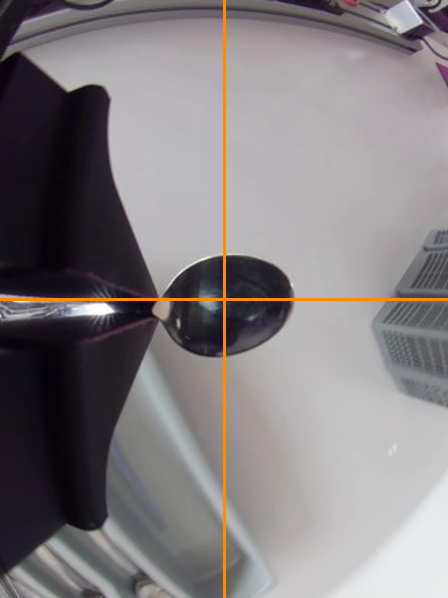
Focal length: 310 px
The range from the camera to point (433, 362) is 10.0 inches.
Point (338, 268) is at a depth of 12.2 inches.
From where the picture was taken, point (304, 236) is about 11.4 inches away.
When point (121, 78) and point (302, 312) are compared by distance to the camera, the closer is point (121, 78).
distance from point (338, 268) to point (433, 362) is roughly 5.5 inches
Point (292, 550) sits 12.3 inches from the camera.
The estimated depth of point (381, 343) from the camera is 13.0 inches.
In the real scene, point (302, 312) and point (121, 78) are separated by 10.8 inches, point to point.
